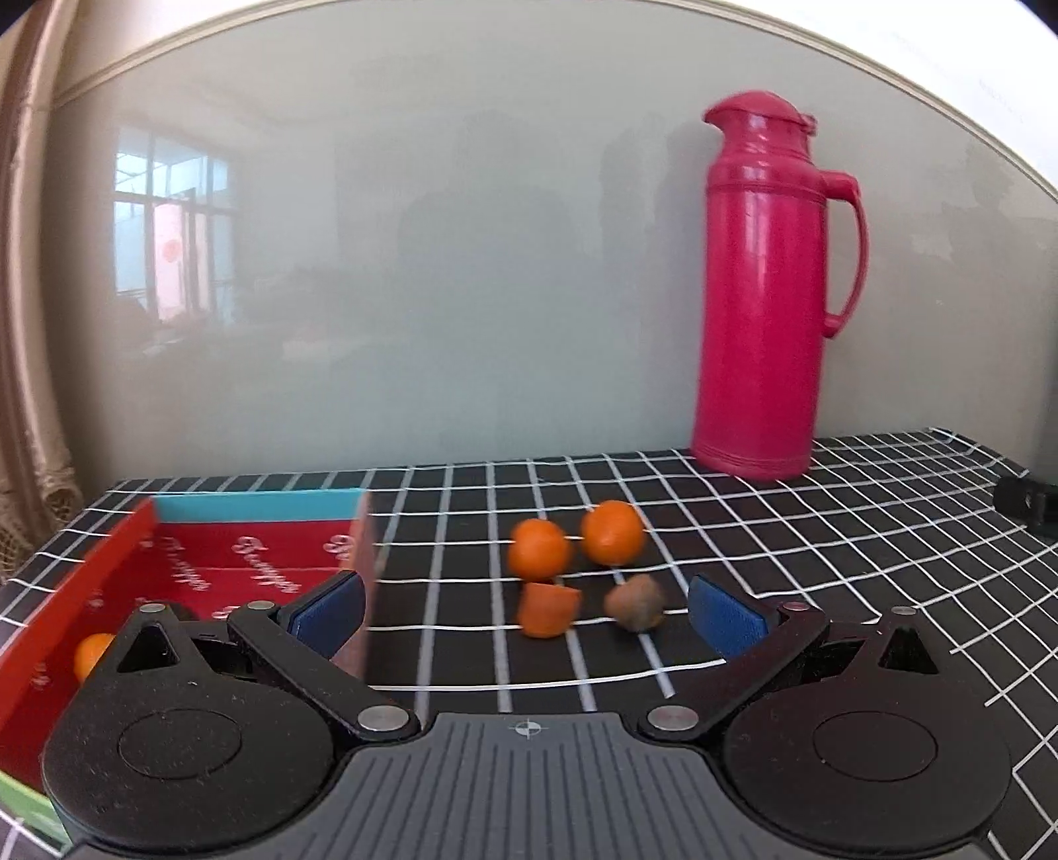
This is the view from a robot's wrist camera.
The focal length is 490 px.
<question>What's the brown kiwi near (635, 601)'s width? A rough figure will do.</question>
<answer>The span of the brown kiwi near (635, 601) from edge to edge is 3 centimeters.</answer>
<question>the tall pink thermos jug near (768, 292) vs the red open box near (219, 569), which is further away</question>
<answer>Comparing how far the tall pink thermos jug near (768, 292) and the red open box near (219, 569) are from the camera, the farther is the tall pink thermos jug.</answer>
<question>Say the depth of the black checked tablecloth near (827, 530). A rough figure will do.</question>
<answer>The scene depth at the black checked tablecloth near (827, 530) is 35 centimeters.</answer>
